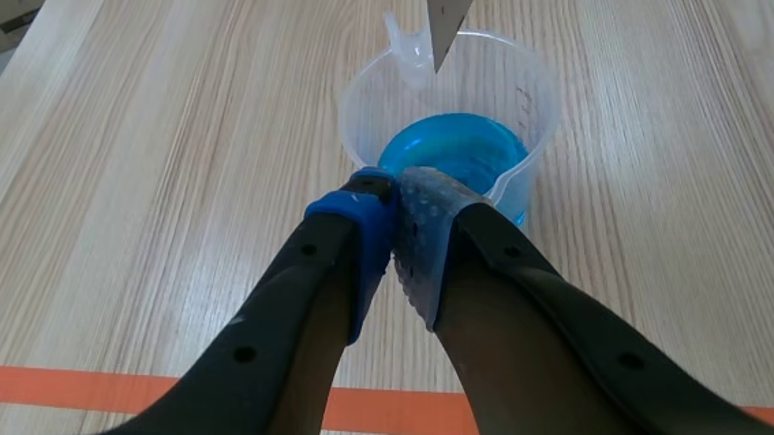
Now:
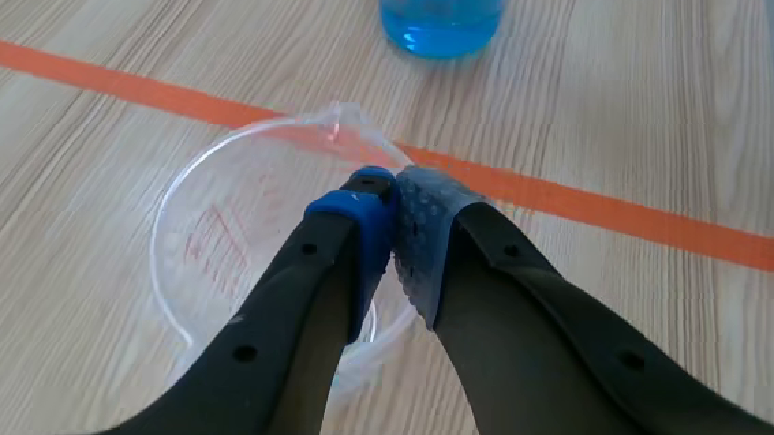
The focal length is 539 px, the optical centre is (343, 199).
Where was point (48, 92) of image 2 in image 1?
[49, 425]
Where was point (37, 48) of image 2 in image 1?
[23, 364]
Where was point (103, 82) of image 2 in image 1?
[105, 394]
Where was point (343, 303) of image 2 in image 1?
on the gripper
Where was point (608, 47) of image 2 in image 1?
[662, 166]
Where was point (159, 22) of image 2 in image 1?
[145, 287]
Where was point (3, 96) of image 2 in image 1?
out of view
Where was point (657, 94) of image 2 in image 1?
[747, 220]
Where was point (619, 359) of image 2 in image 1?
on the gripper
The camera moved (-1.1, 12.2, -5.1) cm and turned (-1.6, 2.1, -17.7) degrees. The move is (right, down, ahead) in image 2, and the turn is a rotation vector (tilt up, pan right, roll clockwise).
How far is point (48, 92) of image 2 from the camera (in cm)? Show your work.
Same point in image 1: (49, 425)
Lens distortion: small
Without the rotation = (49, 425) rotated by (1.6, -2.1, 17.7) degrees = (-28, 309)
Disparity in y = 309 - 92 = 217 px
Pixels from centre = 309 - 199 = 110 px
Depth = (focal length · move down - pixels from centre · move ahead) / disparity = (539 · 12.2 - 110 · (-5.1)) / 217 = (6575.8 - (-561)) / 217 = 7136.8 / 217 = 32.9 cm
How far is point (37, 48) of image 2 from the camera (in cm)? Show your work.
Same point in image 1: (23, 364)
Lens distortion: small
Without the rotation = (23, 364) rotated by (1.6, -2.1, 17.7) degrees = (-36, 242)
Disparity in y = 242 - 48 = 194 px
Pixels from centre = 242 - 199 = 43 px
Depth = (focal length · move down - pixels from centre · move ahead) / disparity = (539 · 12.2 - 43 · (-5.1)) / 194 = (6575.8 - (-219.3)) / 194 = 6795.1 / 194 = 35.0 cm
